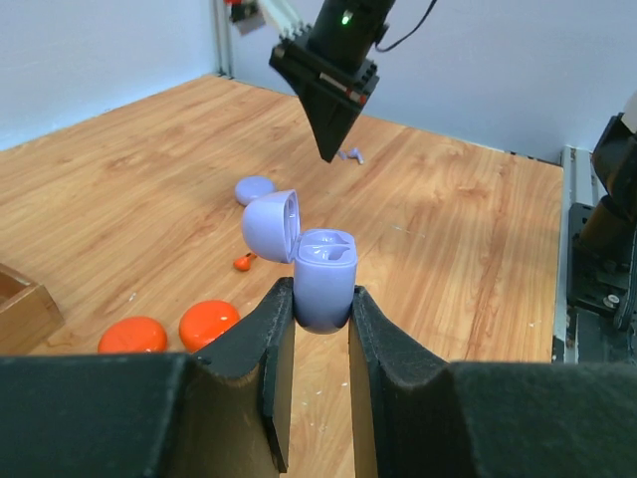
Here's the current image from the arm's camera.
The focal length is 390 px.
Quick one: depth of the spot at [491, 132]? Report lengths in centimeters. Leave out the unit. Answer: 72.2
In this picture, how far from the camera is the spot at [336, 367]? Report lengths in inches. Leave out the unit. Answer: 12.2
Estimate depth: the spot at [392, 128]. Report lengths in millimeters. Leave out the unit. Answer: 675
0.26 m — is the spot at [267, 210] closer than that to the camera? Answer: Yep.
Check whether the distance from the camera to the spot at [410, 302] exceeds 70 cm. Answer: Nope.
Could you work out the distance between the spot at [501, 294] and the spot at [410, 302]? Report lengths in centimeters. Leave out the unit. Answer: 9.6
